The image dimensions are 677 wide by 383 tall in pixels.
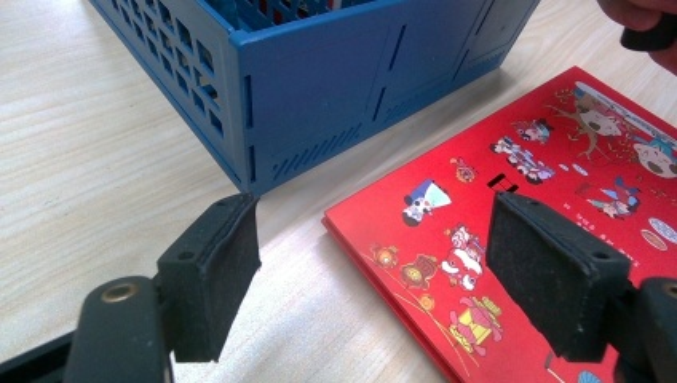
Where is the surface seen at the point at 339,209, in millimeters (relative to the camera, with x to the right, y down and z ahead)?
(0, 9, 164)

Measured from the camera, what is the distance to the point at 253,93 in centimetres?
12.8

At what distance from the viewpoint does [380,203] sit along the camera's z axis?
0.554ft

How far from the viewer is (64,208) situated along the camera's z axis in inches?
6.42

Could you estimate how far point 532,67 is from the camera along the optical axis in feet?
1.02

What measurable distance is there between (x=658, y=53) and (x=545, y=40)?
175 millimetres

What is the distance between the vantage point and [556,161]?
0.664 ft

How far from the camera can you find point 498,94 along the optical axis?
0.911 feet

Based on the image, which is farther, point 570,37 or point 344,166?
point 570,37

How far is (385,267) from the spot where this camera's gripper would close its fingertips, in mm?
46

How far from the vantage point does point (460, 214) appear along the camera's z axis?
17.2cm

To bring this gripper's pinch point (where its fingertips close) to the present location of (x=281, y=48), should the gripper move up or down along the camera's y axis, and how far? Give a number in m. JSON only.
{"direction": "up", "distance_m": 0.058}

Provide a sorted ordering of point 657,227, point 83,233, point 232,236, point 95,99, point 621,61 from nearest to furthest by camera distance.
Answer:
point 232,236
point 83,233
point 657,227
point 95,99
point 621,61

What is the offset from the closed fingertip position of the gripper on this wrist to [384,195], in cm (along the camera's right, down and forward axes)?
(1.3, -0.6, 5.8)

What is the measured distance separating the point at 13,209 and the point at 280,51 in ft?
0.48

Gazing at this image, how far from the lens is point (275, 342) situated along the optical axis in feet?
0.47

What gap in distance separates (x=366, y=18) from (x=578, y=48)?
0.32 m

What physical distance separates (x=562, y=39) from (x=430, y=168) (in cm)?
29.0

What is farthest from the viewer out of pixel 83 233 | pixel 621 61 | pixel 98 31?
pixel 621 61

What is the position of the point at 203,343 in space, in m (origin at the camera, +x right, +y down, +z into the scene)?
(-0.027, 0.030, 0.067)

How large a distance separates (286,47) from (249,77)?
0.056ft

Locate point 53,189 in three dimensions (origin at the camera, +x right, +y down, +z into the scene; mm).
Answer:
(-140, -1, 168)

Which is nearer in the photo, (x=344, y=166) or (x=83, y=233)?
(x=83, y=233)

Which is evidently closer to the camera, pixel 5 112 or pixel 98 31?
pixel 5 112

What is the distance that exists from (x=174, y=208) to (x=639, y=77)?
0.43m

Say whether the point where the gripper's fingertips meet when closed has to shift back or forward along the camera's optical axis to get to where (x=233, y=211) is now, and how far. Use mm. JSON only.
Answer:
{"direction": "back", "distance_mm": 28}

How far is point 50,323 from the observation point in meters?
0.14
